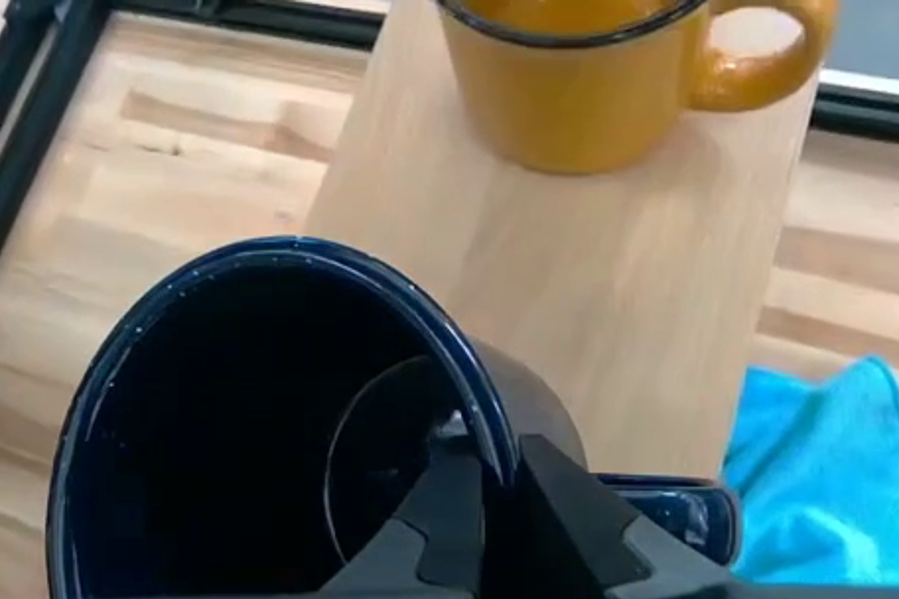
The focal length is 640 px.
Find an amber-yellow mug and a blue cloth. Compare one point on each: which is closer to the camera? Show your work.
Amber-yellow mug: pixel (584, 71), depth ≈ 19.7 cm
Blue cloth: pixel (860, 521), depth ≈ 33.6 cm
Comparison: 19.7 < 33.6
Answer: amber-yellow mug
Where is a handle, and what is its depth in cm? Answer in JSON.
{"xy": [742, 81], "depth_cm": 23.9}
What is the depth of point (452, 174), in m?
0.288
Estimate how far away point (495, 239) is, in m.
0.277
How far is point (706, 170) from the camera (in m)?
0.269
